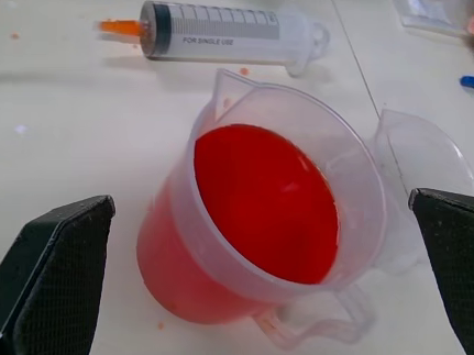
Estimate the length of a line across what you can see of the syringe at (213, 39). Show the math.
Physical size: about 3.7 cm
Opposite edges: (211, 61), (217, 6)
Size in pixels = sqrt((217 - 211)^2 + (61 - 6)^2) = 55 px
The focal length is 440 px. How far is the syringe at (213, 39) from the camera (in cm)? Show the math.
Distance = focal length * physical size / size in pixels = 440 * 3.7 / 55 = 29.6 cm
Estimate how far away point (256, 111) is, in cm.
19.7
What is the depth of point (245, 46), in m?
0.314
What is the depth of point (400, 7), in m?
0.465
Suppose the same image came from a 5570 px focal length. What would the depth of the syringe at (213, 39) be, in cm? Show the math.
Distance = focal length * physical size / size in pixels = 5570 * 3.7 / 55 = 374.7 cm
